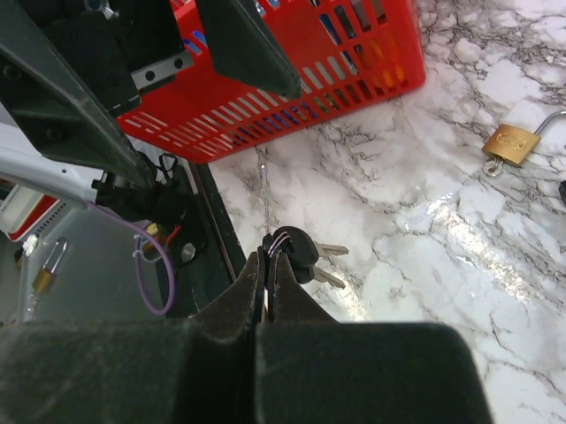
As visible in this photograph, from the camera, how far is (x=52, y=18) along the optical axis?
16.3 centimetres

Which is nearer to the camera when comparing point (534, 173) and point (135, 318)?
point (534, 173)

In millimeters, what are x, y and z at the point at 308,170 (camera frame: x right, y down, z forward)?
(30, -58, 462)

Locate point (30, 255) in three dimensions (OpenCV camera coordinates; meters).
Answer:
(-0.651, 0.107, 0.877)

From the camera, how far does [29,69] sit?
127 mm

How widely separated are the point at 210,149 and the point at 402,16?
0.331 m

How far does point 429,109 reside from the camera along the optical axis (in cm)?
39.3

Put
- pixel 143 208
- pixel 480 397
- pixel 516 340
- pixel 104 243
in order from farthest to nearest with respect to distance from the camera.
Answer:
1. pixel 104 243
2. pixel 143 208
3. pixel 516 340
4. pixel 480 397

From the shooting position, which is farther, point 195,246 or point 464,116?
point 195,246

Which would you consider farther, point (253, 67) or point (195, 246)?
point (195, 246)

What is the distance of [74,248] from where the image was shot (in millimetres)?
759

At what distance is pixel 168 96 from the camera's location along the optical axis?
1.353ft

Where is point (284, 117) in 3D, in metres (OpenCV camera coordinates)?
(-0.001, -0.127, 0.458)

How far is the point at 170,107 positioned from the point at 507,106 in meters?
0.379

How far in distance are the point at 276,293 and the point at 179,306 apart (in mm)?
446

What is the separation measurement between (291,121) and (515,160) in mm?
265

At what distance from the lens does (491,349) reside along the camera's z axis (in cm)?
28.2

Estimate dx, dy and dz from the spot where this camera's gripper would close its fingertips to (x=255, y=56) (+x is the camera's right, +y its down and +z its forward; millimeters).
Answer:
(-10, -102, 32)

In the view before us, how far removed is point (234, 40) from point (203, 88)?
232 millimetres

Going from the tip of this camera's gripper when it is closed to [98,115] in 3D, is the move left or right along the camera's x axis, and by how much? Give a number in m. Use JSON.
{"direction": "left", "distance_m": 0.065}

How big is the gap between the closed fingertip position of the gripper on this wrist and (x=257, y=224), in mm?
331

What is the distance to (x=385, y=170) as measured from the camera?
39.8 centimetres

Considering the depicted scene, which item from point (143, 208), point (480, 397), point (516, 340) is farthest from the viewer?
point (143, 208)

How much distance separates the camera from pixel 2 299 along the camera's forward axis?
2.229m

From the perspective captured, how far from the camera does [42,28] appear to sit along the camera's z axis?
0.159 meters

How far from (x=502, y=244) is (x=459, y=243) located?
0.035 m

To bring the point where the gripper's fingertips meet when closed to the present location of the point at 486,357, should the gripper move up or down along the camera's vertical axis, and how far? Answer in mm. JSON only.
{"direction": "down", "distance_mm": 98}
